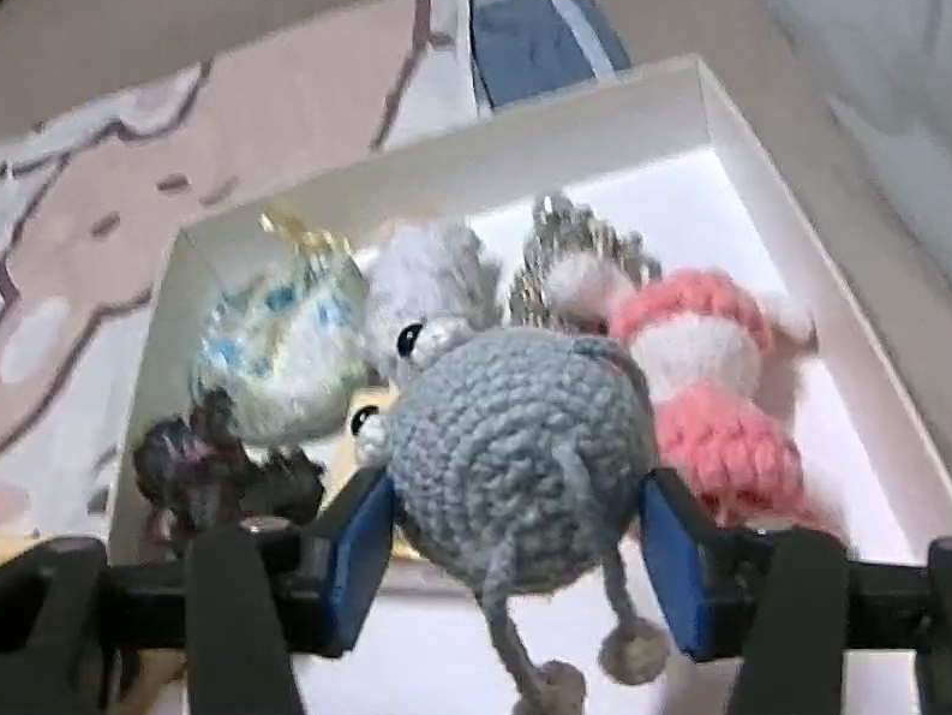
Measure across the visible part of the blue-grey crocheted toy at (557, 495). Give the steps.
True size ≈ 3.6 cm
Opposite edges: (440, 566), (653, 439)
Apparent size = √((653 - 440)² + (566 - 439)²) = 248 px
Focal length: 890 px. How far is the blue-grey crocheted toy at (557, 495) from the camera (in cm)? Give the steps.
Distance from the camera = focal length · true size / apparent size = 890 · 3.6 / 248 = 12.9 cm
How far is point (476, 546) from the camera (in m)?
0.122
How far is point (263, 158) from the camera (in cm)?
53.7
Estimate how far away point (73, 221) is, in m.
0.556
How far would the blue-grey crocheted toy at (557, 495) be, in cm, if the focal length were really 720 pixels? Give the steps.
Distance from the camera = focal length · true size / apparent size = 720 · 3.6 / 248 = 10.5 cm
